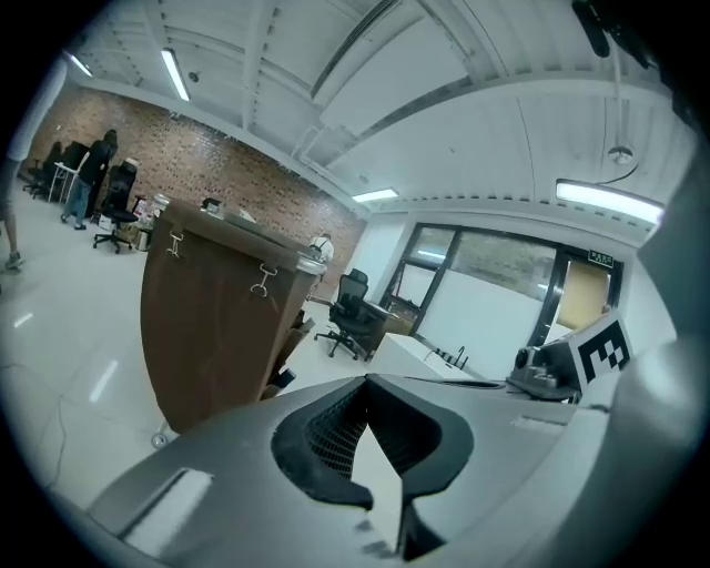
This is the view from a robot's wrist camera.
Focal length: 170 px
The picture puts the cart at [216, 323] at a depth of 0.28 meters.
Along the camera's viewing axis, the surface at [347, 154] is 2.20 meters out.
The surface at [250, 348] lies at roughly 0.30 meters from the camera.
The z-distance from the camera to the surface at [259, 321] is 0.29 meters.
